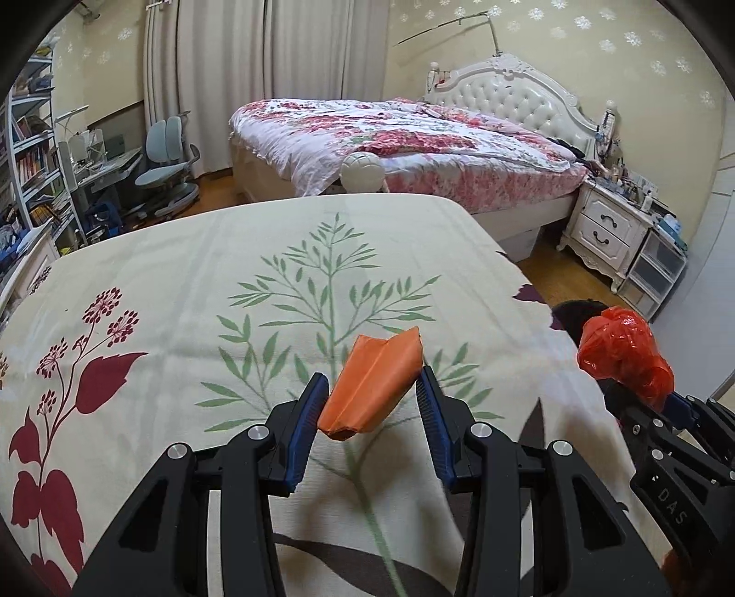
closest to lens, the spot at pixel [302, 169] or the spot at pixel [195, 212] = The spot at pixel [302, 169]
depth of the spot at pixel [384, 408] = 4.2 inches
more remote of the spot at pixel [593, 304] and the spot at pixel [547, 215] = The spot at pixel [547, 215]
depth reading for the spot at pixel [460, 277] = 10.0 inches
